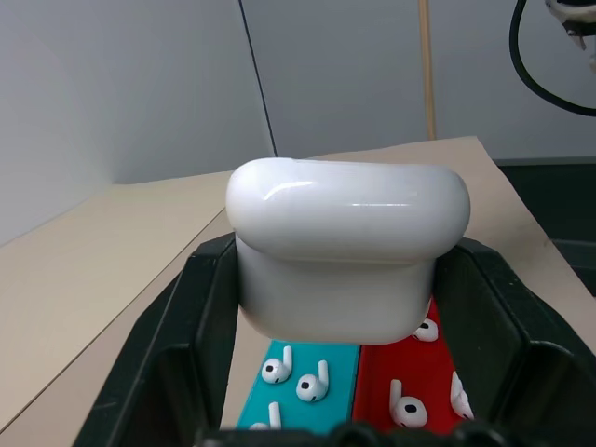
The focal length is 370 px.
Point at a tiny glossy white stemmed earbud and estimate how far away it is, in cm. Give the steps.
Position in the image: (276, 372)
Opposite edges: (263, 379), (292, 358)
Size in pixels = sqrt((292 - 263)^2 + (379 - 358)^2) = 36 px
Physical size ≈ 2.2 cm
Depth = focal length * physical size / size in pixels = 370 * 2.2 / 36 = 22.6 cm
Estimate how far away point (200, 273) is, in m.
0.07
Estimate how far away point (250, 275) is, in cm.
8.7
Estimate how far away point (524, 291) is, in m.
0.07
